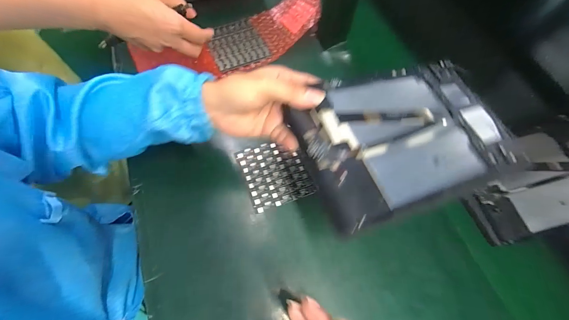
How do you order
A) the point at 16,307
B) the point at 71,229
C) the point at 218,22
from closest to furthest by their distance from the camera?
the point at 16,307 → the point at 71,229 → the point at 218,22

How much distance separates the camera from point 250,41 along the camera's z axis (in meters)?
0.471

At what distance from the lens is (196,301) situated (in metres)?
0.293

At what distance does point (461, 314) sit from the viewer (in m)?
0.301

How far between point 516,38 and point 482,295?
2.333ft

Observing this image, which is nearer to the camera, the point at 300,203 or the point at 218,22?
the point at 300,203

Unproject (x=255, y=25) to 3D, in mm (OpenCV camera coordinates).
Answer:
(-54, -251, 491)

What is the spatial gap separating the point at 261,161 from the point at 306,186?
0.073 metres

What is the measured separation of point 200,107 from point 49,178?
0.610 feet

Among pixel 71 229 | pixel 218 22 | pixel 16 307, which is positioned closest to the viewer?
pixel 16 307

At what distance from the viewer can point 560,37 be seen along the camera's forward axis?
64.0cm

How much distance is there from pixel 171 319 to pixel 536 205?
1.611ft

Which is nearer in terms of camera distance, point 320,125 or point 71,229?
point 320,125

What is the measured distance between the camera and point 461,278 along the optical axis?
12.68 inches

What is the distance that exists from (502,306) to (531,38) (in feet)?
2.297

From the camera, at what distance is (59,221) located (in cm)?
27.5

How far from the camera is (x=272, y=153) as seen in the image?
1.249 feet

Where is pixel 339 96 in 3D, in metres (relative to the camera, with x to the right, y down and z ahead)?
(0.057, -0.066, 0.274)

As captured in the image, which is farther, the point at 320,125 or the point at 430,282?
the point at 430,282

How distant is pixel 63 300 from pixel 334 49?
0.498 m

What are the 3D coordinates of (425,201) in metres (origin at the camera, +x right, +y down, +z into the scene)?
(0.124, 0.037, 0.231)

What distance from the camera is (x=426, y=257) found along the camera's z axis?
12.94 inches

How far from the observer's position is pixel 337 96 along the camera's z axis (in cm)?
27.4
